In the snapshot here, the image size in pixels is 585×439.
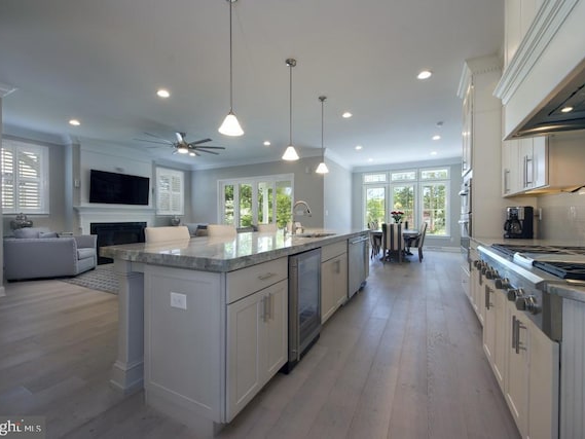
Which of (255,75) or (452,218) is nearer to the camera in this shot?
(255,75)

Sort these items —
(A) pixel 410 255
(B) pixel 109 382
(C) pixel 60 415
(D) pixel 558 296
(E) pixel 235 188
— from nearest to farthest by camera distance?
(D) pixel 558 296, (C) pixel 60 415, (B) pixel 109 382, (A) pixel 410 255, (E) pixel 235 188

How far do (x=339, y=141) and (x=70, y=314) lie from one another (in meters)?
5.53

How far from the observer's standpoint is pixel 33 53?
2.97 metres

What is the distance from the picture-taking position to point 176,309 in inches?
55.4

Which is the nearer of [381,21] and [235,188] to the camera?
[381,21]

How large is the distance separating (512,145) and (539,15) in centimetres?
173

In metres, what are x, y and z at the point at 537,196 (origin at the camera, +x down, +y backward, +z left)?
(-0.22, -2.45, -2.33)

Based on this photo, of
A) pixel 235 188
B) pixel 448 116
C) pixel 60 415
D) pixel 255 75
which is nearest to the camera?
pixel 60 415

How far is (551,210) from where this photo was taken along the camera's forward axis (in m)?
2.18

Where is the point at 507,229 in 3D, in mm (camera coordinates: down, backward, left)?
(96, -2429, -2020)

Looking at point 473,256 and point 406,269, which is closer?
point 473,256

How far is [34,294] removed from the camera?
3.78m

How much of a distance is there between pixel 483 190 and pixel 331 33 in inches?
87.4

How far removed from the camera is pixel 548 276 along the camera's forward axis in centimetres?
94

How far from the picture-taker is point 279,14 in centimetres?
230

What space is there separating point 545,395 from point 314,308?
59.3 inches

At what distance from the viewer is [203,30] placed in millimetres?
2512

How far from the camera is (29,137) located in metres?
5.84

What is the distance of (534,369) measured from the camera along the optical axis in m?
1.00

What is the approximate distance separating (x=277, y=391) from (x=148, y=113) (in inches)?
188

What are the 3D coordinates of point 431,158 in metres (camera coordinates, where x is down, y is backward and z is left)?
(-1.82, -7.85, -4.17)

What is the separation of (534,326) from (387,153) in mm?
6884
